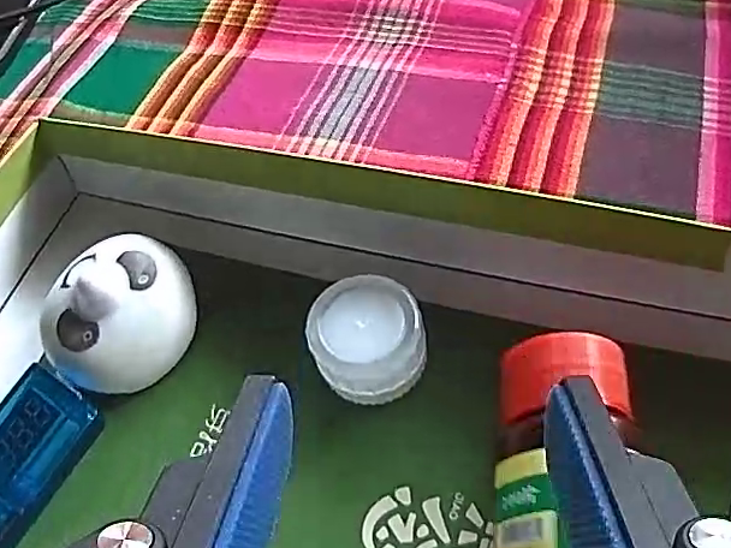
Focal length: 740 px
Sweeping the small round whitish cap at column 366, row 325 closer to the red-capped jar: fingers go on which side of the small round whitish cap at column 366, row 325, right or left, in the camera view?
left

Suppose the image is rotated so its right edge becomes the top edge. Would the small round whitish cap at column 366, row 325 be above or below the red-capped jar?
below

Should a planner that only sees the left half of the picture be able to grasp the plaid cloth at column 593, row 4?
no

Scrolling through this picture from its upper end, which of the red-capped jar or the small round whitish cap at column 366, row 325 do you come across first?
the small round whitish cap

